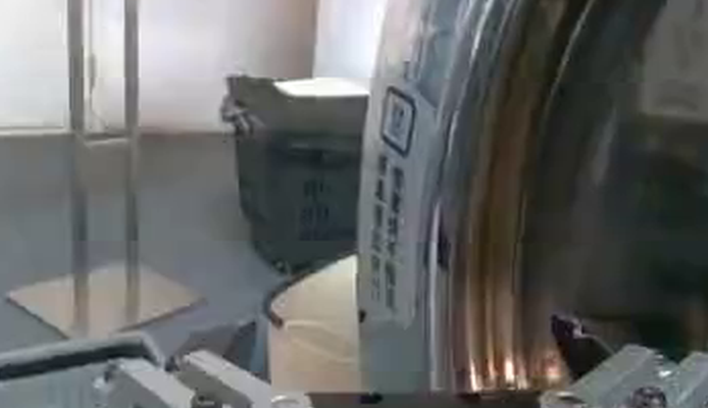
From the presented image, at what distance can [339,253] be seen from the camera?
5.597 feet

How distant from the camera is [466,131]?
0.784ft

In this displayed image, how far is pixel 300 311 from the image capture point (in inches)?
37.06

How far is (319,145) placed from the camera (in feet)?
5.112

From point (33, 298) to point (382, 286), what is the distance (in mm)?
1393

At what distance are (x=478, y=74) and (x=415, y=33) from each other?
3.2 cm

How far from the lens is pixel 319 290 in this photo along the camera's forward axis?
1.037 metres

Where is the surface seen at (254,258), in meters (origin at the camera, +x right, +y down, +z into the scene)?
(-0.260, 0.140, 1.797)

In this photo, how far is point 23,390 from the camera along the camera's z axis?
2.495 feet

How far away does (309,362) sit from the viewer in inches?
35.80

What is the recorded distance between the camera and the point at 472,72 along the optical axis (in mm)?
228

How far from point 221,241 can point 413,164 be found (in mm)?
1679

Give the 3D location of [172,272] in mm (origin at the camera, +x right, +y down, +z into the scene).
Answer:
(-437, 163, 1658)

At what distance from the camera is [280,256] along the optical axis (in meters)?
1.641

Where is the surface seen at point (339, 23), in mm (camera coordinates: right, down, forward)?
(-39, -518, 1922)

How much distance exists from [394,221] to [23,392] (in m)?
0.655
